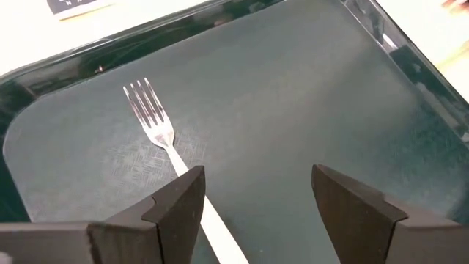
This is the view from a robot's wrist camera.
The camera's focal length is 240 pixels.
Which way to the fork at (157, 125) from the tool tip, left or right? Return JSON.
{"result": "left"}
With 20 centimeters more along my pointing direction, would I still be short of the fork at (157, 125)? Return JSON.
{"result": false}
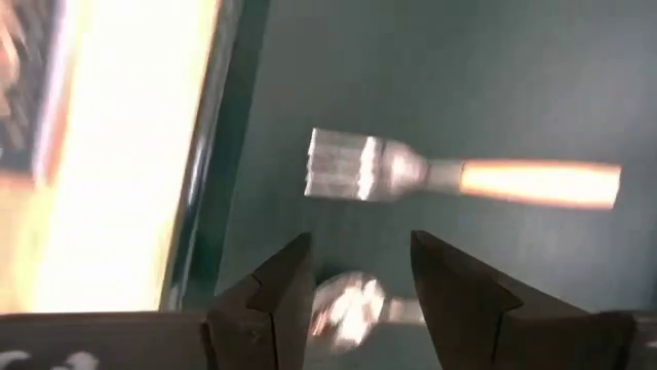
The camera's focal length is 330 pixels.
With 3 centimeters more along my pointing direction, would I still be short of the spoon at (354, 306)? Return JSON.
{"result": true}
